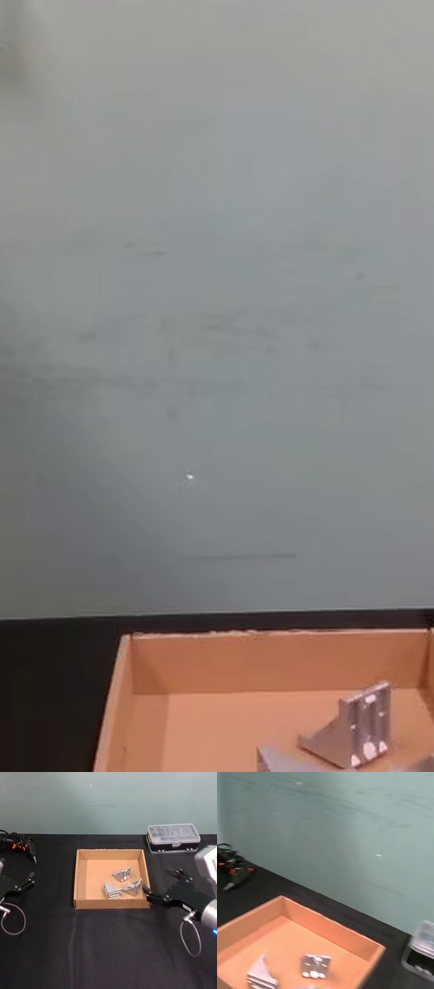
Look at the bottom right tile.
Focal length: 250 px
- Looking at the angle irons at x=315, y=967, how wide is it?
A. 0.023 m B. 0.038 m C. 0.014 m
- B
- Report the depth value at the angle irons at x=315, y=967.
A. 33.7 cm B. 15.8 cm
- A
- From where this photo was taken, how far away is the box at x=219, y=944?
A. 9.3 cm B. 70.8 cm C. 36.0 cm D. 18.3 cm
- C
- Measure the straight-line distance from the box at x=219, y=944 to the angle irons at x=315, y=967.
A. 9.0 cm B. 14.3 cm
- B
